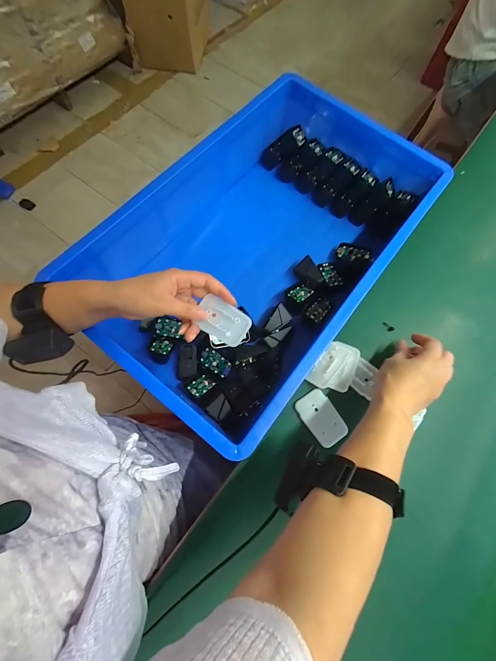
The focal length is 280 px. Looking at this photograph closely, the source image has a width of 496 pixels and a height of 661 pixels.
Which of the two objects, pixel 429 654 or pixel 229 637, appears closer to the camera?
pixel 229 637

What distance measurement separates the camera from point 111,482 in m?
0.223

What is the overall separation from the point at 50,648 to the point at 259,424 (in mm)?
251

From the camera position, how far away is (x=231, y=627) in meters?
0.176

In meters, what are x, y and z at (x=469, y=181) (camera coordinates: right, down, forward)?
(0.398, -0.268, 0.500)

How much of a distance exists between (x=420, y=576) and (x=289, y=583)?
0.863 feet

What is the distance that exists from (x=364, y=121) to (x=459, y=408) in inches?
20.65

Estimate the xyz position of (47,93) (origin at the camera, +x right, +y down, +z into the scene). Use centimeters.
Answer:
(-87.0, -102.9, 120.4)

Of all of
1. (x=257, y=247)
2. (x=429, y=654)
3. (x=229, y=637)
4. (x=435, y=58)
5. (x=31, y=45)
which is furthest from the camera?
(x=435, y=58)

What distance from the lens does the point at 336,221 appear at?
0.629 meters

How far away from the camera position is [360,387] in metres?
0.384

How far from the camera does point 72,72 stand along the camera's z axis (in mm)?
1270

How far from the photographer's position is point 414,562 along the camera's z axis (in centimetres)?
34.8

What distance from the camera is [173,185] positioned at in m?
0.480

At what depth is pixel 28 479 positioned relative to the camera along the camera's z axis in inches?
7.34

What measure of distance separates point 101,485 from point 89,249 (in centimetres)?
35.8

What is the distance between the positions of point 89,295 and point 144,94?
1739mm

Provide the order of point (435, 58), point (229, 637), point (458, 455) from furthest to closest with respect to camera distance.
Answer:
point (435, 58) > point (458, 455) > point (229, 637)

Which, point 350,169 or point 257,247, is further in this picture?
point 257,247

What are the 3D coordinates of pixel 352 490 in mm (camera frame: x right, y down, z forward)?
(89, 137, 238)

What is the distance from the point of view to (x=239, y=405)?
47.6cm

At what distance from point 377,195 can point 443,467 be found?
19.33 inches

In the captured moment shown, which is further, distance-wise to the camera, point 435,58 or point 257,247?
point 435,58
